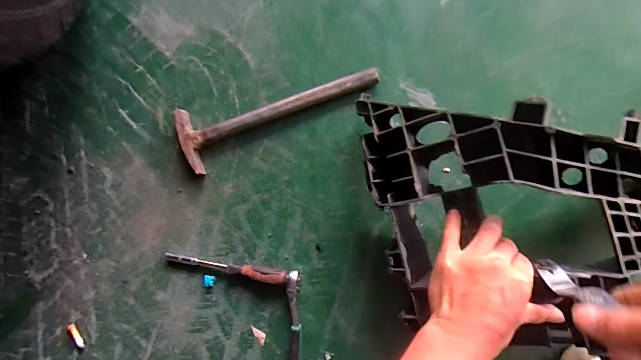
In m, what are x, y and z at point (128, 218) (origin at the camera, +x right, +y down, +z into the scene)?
(-0.295, 0.059, 0.507)

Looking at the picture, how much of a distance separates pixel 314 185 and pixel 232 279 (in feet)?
0.615

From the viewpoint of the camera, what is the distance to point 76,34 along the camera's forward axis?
19.76 inches

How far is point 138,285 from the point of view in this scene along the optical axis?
0.504m

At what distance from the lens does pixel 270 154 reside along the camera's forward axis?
48.3cm

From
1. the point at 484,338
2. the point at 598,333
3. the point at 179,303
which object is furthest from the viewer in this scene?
the point at 179,303

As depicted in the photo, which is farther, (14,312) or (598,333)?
(14,312)

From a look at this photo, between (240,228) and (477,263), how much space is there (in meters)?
0.322

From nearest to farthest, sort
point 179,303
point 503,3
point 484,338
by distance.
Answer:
1. point 484,338
2. point 503,3
3. point 179,303

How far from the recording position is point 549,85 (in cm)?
43.7

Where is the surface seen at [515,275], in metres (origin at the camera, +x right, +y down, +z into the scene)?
(0.179, 0.088, 0.303)

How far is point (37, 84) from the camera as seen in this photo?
0.512 m

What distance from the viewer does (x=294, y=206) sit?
0.479 m

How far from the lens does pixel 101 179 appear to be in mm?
506

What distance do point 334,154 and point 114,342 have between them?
44.3cm

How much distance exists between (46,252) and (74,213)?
81 mm

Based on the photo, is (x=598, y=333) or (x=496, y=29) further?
(x=496, y=29)

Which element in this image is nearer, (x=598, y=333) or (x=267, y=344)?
(x=598, y=333)

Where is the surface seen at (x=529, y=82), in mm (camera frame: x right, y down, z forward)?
(280, -131, 441)

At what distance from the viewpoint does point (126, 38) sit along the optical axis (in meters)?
0.501

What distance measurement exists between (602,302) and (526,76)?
30.0 cm

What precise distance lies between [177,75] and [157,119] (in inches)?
2.90

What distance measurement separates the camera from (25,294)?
0.527m
